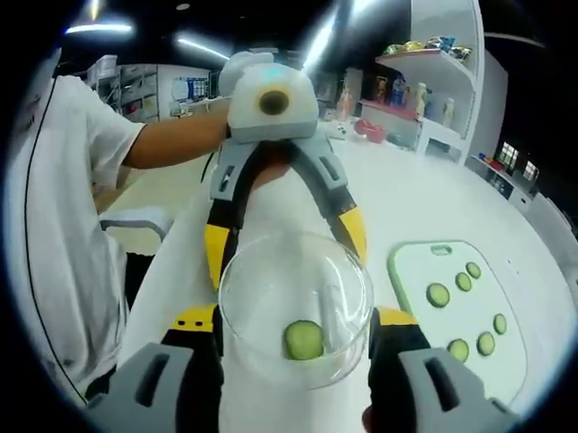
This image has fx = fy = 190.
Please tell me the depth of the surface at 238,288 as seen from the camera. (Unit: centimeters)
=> The depth is 13.2cm.
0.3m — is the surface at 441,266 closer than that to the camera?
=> Yes.
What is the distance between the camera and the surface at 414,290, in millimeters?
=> I'd estimate 164mm.
